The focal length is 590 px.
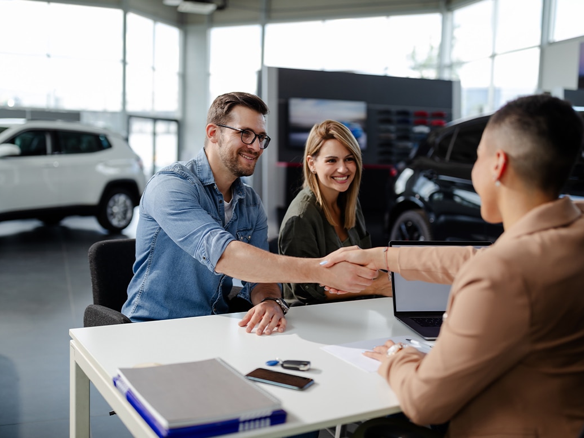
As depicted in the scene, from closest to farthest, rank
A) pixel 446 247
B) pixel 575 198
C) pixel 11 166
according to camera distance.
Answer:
1. pixel 446 247
2. pixel 575 198
3. pixel 11 166

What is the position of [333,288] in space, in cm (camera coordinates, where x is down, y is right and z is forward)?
(24, 14, 204)

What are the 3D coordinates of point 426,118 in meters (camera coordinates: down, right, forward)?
(-1.48, 1.99, 8.81)

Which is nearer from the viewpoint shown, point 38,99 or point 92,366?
point 92,366

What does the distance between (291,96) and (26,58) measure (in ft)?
28.0

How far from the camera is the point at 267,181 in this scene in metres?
7.38

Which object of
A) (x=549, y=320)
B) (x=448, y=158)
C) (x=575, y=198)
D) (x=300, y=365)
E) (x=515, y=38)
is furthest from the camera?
(x=515, y=38)

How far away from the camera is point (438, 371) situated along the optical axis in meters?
1.09

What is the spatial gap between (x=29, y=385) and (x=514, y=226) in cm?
290

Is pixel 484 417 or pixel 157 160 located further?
pixel 157 160

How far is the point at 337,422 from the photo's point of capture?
120cm

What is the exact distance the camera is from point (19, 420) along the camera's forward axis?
9.07 feet

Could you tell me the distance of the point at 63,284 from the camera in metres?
5.51

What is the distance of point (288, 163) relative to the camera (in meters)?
7.47

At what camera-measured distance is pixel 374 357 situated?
155 cm

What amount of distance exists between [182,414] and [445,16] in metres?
15.0

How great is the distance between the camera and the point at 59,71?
13.8 metres

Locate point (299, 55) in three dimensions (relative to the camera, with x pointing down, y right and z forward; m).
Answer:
(-4.30, 0.18, 15.56)

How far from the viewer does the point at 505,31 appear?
41.5ft

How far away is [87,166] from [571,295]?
7990 millimetres

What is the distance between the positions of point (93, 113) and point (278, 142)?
850 cm

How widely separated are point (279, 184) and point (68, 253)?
2.70 meters

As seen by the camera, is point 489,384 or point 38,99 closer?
point 489,384
